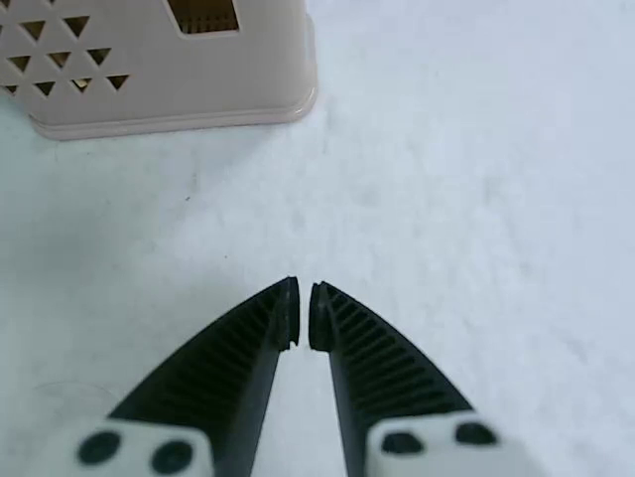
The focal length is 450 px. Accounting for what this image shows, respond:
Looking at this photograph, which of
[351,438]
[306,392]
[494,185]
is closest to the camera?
[351,438]

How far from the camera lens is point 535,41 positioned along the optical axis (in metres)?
0.232

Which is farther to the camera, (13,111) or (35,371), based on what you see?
(13,111)

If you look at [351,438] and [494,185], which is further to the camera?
[494,185]

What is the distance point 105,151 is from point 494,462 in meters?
0.210

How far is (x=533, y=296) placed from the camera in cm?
18.5

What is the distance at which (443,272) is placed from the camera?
190 mm

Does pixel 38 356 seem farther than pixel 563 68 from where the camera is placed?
No

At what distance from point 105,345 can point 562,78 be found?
24.4 centimetres

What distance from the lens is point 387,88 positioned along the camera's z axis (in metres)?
0.224

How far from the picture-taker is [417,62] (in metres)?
0.229

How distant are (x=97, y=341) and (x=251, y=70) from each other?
12.7cm

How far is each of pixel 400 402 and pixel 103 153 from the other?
190 mm

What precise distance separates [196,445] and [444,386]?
0.050 meters

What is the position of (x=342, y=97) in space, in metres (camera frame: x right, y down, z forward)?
(0.008, -0.070, 0.223)

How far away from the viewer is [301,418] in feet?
0.561

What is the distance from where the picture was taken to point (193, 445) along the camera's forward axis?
0.244 feet

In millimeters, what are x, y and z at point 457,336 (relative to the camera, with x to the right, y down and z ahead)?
(53, 39, 181)

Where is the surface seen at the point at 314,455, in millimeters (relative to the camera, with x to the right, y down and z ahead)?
(-5, 80, 167)

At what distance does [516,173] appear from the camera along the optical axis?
205mm

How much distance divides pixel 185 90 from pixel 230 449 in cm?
15.5

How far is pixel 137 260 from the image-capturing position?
196 millimetres

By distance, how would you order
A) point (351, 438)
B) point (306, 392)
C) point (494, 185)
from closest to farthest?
point (351, 438) → point (306, 392) → point (494, 185)
